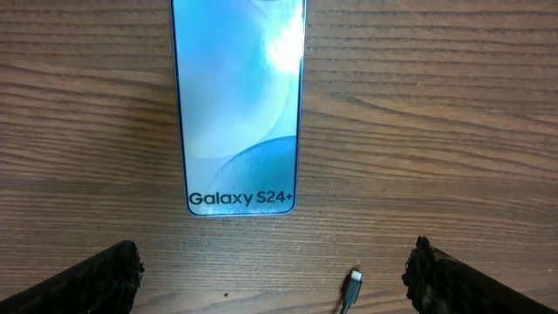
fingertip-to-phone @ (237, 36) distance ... 127 mm
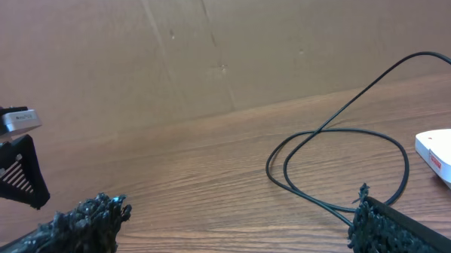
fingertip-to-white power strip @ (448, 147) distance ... 315 mm
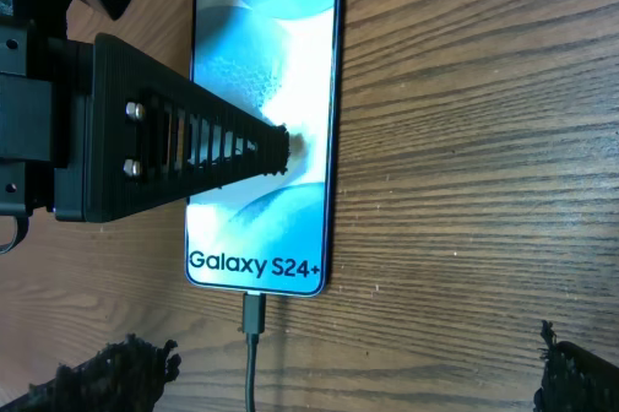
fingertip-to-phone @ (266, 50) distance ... 176 mm
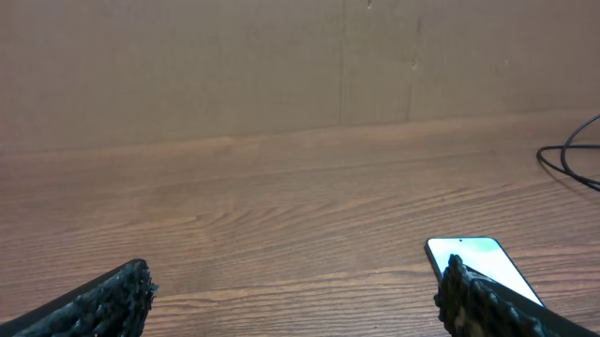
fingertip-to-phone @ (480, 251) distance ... 288 mm
